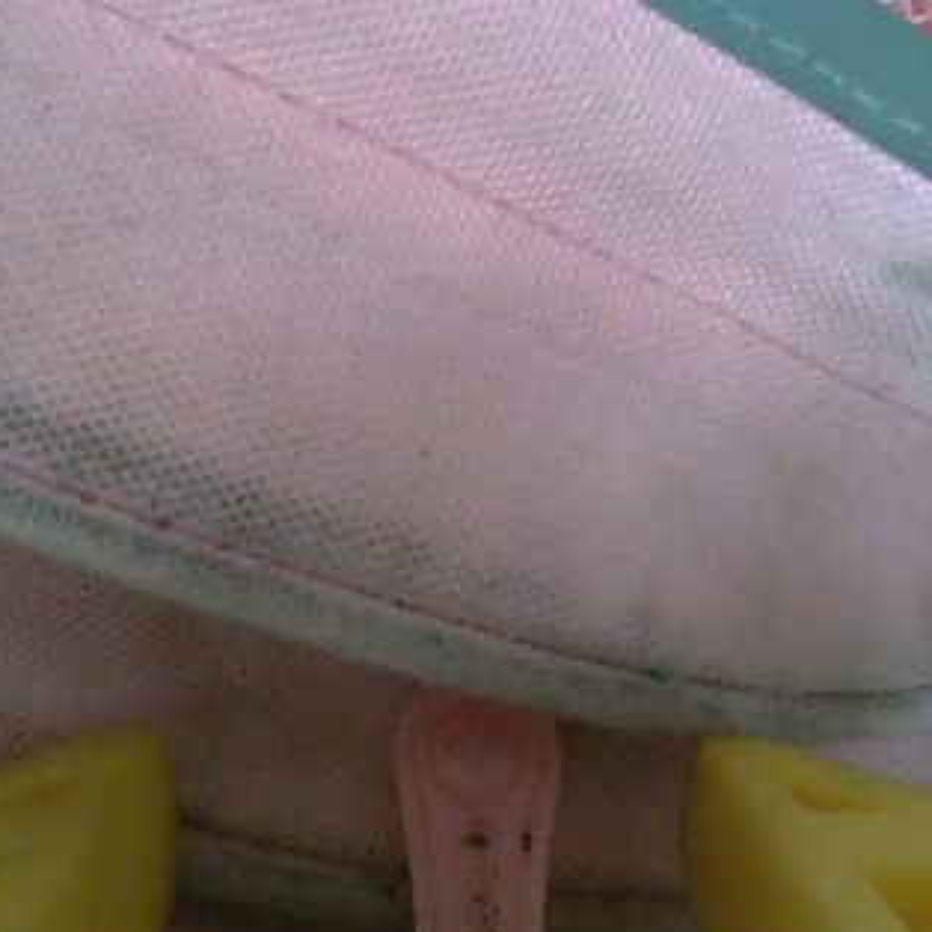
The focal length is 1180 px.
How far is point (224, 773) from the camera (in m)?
0.09
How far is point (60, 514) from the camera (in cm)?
7.8
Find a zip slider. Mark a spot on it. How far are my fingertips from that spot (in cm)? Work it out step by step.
Where the fingertips would meet: pixel (424, 790), depth ≈ 9.4 cm
Zip slider: pixel (476, 758), depth ≈ 9.1 cm
Forward = object depth − fingertip depth = 9.1 − 9.4 = -0.3 cm
Right of the fingertips ≈ 0.4 cm
Down from the fingertips ≈ -0.3 cm
Total distance = √(forward² + right² + down²) = √((-0.3)² + 0.4² + (-0.3)²) = 0.6 cm
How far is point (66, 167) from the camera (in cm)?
7.7
